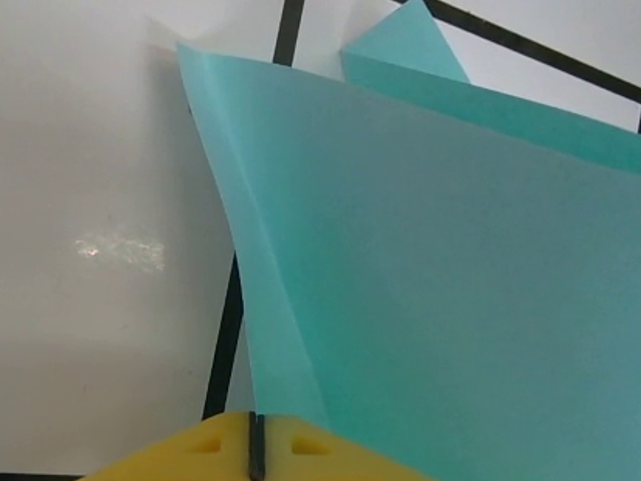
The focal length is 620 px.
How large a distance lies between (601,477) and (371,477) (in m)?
0.112

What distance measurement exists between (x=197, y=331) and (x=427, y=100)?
65 mm

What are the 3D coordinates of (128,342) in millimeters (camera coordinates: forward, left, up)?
(101, 33, -17)

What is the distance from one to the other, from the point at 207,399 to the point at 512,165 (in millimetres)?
82

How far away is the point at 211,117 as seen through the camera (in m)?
0.106

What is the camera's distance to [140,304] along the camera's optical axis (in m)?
0.102

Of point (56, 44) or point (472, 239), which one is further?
point (472, 239)

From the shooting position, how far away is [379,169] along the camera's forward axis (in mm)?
119

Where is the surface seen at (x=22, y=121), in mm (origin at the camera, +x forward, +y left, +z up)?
(91, 47, 19)

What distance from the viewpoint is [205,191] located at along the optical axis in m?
0.106

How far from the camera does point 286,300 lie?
0.379 ft

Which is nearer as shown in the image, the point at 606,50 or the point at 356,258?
the point at 356,258

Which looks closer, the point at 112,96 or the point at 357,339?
the point at 112,96

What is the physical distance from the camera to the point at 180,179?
0.341 feet

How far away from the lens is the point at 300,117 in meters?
0.112

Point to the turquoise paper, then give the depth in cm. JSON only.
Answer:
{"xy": [500, 314], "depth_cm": 13.6}

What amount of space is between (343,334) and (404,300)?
14 mm

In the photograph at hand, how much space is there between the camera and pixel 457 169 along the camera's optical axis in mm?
129
